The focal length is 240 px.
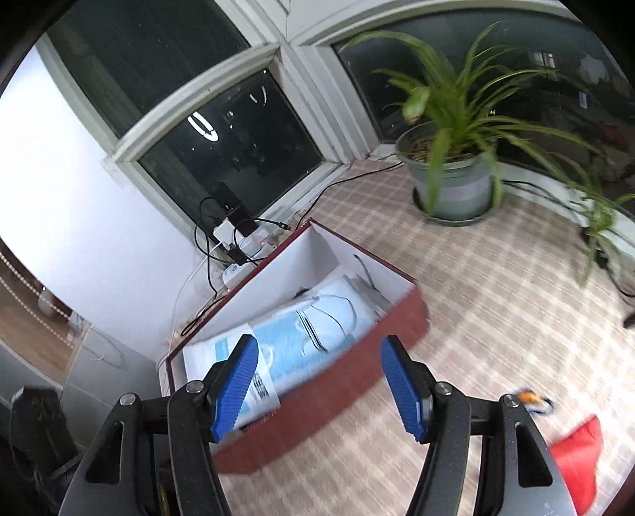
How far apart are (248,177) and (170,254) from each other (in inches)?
9.77

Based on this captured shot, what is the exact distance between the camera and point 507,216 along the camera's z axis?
287 millimetres

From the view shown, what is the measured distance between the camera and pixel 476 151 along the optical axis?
0.262m

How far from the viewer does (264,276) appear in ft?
1.083

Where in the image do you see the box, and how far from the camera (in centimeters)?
(337, 393), 21.9 centimeters

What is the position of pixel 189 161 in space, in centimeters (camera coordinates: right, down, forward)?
(-27.2, -24.2, 42.7)

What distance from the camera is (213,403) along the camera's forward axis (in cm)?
6.9

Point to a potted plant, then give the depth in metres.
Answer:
(457, 187), 0.270 metres

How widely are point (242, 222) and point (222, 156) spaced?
16.5 centimetres

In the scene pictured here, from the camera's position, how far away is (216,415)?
0.217ft

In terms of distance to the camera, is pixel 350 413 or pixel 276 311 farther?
pixel 276 311

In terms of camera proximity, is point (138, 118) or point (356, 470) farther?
point (138, 118)

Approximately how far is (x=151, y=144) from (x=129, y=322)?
0.380 metres

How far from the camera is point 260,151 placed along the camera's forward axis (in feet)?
1.676

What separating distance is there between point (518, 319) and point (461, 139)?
9.24 inches

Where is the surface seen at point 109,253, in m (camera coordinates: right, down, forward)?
(-0.405, -0.043, 0.348)

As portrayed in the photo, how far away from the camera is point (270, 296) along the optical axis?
35.3 centimetres

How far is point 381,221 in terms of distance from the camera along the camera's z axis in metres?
0.413

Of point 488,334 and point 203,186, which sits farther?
point 203,186
